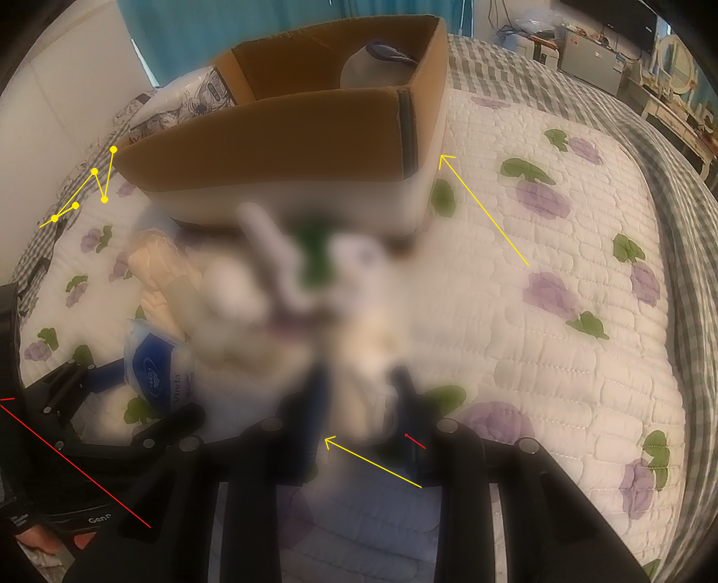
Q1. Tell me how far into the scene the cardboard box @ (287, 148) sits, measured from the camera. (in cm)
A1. It's 10.1 cm away.

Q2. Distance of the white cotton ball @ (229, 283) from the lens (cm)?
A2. About 13.5 cm from the camera.

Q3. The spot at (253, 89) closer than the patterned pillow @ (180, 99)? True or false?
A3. False.

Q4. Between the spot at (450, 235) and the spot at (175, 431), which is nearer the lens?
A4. The spot at (175, 431) is in front.

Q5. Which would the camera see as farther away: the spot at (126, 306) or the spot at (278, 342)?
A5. The spot at (126, 306) is further.

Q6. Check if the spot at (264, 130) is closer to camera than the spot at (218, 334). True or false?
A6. True.

